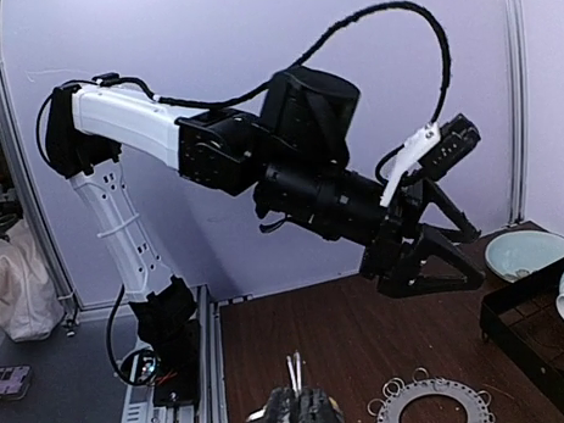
the spot at pixel [65, 360] camera depth	651mm
sensor-to-spot at pixel [37, 40] distance	596mm
distance camera to the spot at pixel [467, 369]	507mm
the spot at pixel [563, 228] to the spot at pixel [441, 361] depth separation	193mm
depth reading for the spot at pixel [395, 191]	318mm
